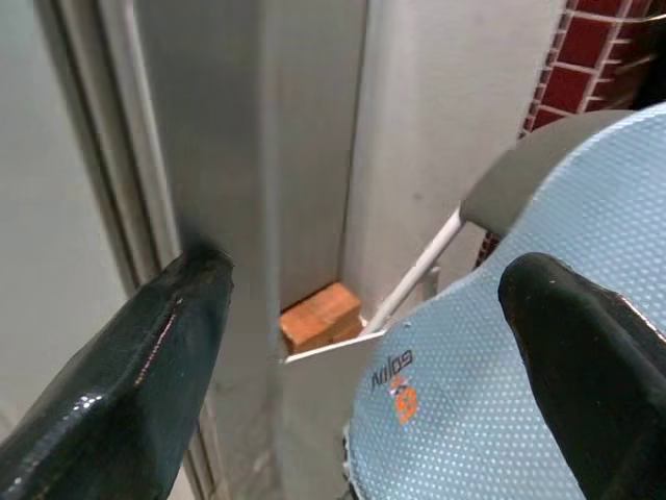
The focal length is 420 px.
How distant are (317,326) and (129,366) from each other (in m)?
0.859

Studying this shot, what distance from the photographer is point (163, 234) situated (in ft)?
0.308

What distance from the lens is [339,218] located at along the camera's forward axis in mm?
893

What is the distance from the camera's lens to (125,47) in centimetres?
7.3

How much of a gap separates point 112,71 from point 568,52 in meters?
0.542

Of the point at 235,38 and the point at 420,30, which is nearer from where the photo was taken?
the point at 235,38

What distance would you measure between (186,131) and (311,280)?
2.798 ft

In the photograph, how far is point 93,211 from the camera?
0.097 metres

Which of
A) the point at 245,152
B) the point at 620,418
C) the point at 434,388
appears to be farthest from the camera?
the point at 434,388

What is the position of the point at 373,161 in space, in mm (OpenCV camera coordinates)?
(82, -159, 811)

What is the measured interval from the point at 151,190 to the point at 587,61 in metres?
0.535

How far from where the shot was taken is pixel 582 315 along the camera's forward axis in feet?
0.242

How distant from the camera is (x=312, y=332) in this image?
0.894 m

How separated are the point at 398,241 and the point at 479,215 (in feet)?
1.111

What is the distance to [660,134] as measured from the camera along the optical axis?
300 millimetres

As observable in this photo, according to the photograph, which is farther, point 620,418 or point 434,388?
point 434,388

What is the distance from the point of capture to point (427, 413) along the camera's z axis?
1.163 feet

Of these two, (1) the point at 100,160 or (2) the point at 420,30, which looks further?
(2) the point at 420,30

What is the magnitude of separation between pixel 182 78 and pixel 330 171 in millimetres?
754

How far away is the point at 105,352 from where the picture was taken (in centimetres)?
6.3

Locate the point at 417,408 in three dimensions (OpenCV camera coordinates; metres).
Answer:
(0.075, 0.140, 0.362)

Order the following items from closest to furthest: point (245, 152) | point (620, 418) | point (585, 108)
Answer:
point (620, 418), point (245, 152), point (585, 108)

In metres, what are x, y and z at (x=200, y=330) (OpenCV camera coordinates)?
(-0.024, 0.016, 0.078)
